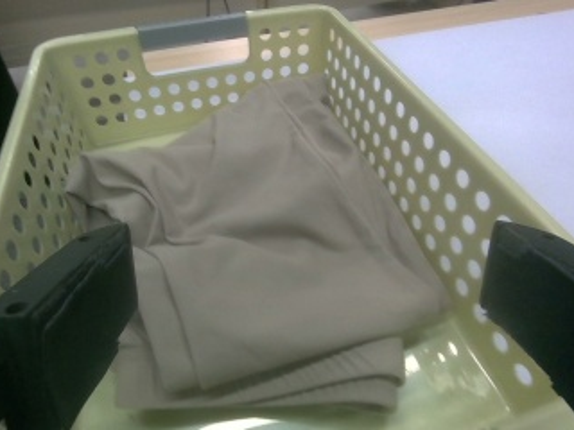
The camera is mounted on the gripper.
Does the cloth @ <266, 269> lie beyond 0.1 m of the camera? Yes.
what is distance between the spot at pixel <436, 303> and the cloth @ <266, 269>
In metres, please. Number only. 0.085
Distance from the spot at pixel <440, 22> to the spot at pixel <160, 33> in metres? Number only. 0.401
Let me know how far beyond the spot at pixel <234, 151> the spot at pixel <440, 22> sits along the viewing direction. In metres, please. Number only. 0.265
